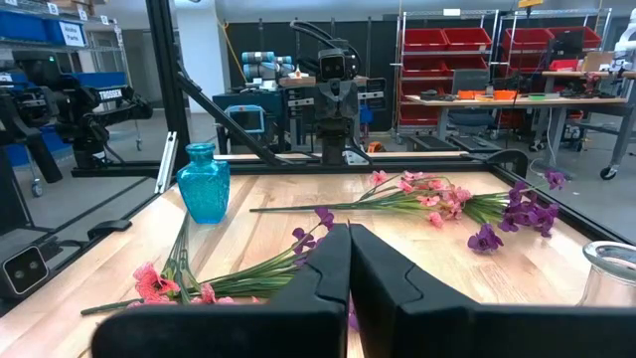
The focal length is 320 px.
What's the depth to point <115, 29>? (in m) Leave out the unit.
3.899
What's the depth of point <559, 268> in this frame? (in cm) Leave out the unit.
39.1
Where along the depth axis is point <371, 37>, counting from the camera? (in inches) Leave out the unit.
178.1
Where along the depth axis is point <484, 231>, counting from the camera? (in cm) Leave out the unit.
44.1
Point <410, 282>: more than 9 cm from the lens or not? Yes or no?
No
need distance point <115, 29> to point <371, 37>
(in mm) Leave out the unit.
3298
